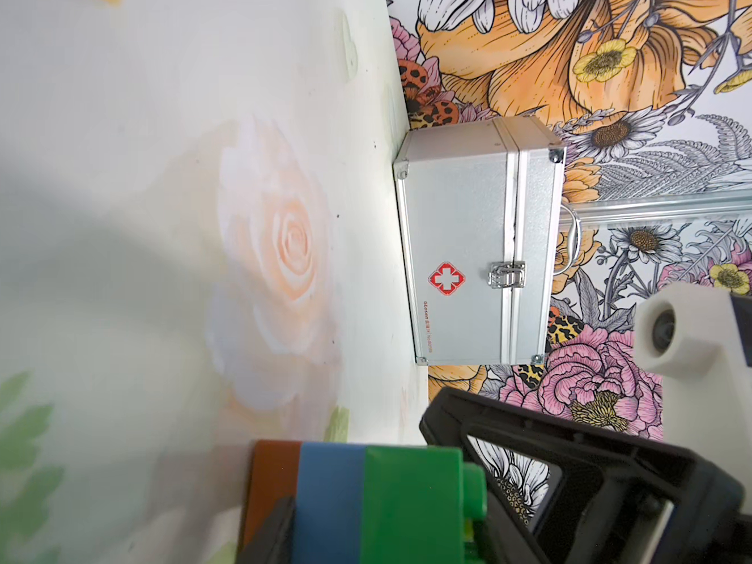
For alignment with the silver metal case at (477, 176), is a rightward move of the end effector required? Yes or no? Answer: Yes
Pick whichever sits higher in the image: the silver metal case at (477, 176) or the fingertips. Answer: The silver metal case at (477, 176)
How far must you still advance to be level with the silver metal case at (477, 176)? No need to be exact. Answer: 32 cm
